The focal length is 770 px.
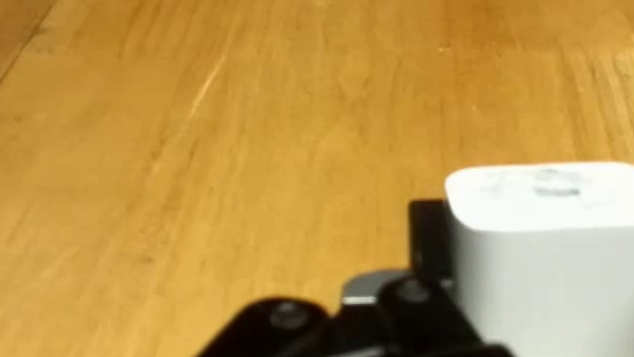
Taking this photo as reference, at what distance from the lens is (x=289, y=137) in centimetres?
27.8

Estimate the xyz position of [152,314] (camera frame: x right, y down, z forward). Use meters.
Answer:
(-0.044, 0.037, 0.220)

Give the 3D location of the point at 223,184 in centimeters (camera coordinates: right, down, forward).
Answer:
(-3.0, 0.2, 26.0)

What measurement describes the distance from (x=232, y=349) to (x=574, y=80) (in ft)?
0.75

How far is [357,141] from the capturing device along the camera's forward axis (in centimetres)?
27.4

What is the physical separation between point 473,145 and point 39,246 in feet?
0.47

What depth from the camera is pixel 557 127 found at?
0.28m

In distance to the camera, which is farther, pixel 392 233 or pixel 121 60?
pixel 121 60

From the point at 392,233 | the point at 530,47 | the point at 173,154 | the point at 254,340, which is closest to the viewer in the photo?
the point at 254,340

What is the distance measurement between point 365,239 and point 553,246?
0.345 ft

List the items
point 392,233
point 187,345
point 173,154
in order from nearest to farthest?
point 187,345 → point 392,233 → point 173,154

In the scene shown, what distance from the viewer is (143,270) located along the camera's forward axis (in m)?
0.23

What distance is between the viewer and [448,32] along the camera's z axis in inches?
12.92

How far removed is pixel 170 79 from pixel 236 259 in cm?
10.1

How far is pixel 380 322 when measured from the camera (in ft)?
0.40

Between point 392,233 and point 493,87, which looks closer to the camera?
point 392,233

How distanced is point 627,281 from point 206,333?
117 millimetres

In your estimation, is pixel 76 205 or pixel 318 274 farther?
pixel 76 205

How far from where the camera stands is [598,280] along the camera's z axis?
0.14 m

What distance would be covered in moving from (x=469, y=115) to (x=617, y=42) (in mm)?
88

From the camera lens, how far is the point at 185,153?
0.27 meters

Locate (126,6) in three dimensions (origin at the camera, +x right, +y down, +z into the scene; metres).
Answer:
(-0.080, -0.073, 0.351)

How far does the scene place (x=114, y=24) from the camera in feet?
1.11
